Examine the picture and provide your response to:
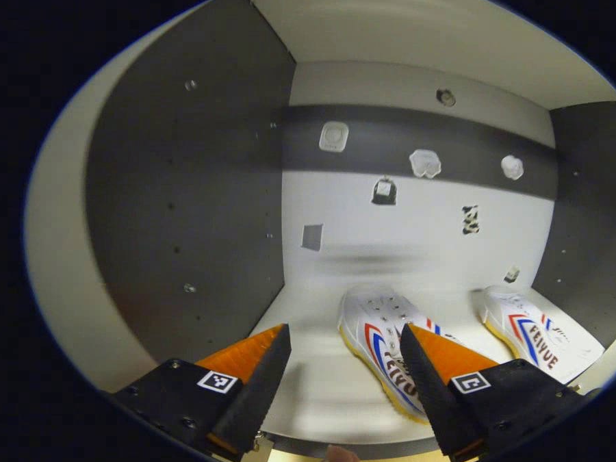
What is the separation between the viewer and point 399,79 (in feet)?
0.722

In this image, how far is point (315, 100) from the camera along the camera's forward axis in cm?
25.9

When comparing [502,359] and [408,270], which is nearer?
[502,359]

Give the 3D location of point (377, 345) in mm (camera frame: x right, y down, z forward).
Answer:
(54, 109, 153)

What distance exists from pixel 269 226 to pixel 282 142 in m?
0.133

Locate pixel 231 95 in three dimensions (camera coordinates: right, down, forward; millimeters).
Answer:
(-72, -129, 143)

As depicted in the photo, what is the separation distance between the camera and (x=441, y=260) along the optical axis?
0.282m

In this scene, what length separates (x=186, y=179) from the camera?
0.126m

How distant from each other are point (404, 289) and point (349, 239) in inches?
5.13

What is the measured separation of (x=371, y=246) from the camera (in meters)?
0.301

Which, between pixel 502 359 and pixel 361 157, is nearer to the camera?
pixel 502 359

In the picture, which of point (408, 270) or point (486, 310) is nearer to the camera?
point (486, 310)

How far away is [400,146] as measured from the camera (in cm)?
25.1

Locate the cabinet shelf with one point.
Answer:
(319, 391)

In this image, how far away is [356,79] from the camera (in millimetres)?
235

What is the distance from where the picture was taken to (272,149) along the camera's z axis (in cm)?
25.6

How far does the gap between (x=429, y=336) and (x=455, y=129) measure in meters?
0.296

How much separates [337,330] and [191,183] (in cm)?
23.3
